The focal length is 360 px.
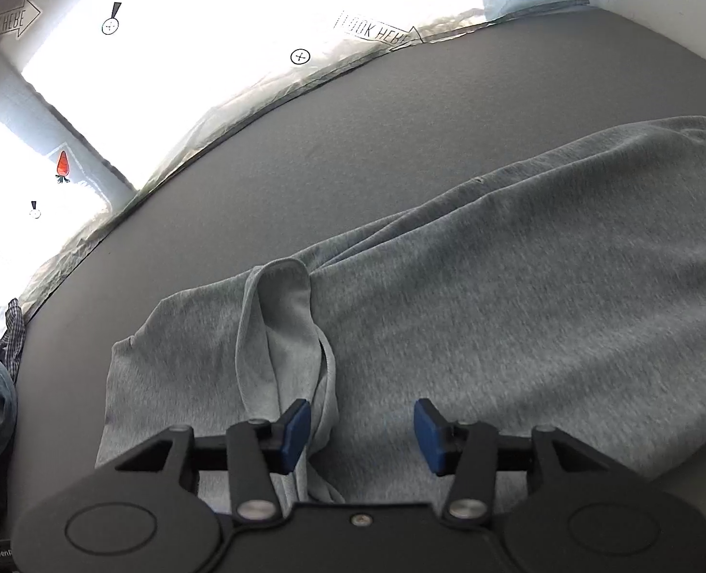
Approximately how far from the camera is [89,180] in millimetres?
505

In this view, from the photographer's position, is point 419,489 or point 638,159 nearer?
point 419,489

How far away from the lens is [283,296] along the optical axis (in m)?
0.24

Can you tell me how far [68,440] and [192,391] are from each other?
24.6cm

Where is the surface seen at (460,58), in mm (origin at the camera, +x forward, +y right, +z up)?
(384, 135, 302)

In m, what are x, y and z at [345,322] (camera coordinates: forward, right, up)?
(0.230, -0.005, -0.023)

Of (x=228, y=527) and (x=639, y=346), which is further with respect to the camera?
(x=639, y=346)

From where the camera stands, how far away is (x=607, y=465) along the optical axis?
59mm

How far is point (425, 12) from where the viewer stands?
16.96 inches

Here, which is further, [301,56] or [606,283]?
[301,56]

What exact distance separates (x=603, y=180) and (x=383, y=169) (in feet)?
0.60

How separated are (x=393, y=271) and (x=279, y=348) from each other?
0.291 feet

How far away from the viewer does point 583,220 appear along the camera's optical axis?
19.7 cm

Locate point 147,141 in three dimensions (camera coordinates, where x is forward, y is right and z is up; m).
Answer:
(0.489, -0.338, 0.247)

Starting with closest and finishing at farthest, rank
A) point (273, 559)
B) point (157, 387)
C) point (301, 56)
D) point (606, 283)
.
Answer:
point (273, 559) < point (606, 283) < point (157, 387) < point (301, 56)

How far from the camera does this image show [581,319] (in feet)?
0.55

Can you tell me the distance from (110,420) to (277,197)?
0.28m

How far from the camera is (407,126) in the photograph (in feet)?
1.10

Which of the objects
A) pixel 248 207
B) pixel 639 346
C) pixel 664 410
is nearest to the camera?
pixel 664 410

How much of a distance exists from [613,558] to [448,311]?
17.8 cm

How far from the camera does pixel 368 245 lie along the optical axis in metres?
0.25

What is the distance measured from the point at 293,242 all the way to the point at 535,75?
0.32m

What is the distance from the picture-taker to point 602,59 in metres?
0.28
